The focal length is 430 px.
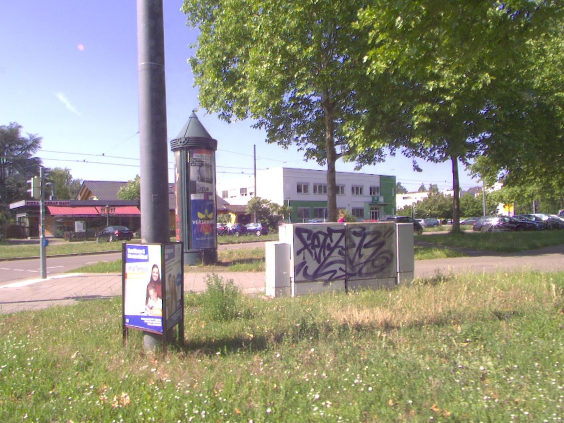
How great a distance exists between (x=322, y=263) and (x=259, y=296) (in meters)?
1.52

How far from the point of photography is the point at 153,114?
449cm

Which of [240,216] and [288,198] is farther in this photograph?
[288,198]

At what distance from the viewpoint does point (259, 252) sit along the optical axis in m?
18.8

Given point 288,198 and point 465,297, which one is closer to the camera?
point 465,297

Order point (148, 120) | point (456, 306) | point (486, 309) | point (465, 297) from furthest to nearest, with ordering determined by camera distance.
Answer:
point (465, 297) → point (456, 306) → point (486, 309) → point (148, 120)

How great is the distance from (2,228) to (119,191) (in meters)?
13.9

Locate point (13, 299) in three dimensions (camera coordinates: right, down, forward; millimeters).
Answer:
(-5586, 1761, 8588)

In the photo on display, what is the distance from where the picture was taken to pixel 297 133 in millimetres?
23871

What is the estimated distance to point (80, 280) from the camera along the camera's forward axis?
464 inches

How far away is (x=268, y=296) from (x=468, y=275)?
503cm

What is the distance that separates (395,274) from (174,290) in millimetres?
5776

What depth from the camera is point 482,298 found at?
7.27 m

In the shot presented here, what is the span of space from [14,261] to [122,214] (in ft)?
99.4

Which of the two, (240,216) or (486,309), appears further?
(240,216)

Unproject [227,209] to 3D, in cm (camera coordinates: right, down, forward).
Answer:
(-792, -23, 6185)

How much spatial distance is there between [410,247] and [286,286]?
2.80 meters

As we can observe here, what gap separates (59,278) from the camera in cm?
1239

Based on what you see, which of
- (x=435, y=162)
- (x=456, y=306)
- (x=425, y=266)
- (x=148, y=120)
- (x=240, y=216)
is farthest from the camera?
(x=240, y=216)

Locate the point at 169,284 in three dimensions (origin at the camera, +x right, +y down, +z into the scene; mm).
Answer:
(-1179, 742, 4468)

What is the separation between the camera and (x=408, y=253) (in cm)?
926

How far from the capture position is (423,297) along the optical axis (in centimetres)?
789

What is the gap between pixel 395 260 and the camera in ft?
30.2
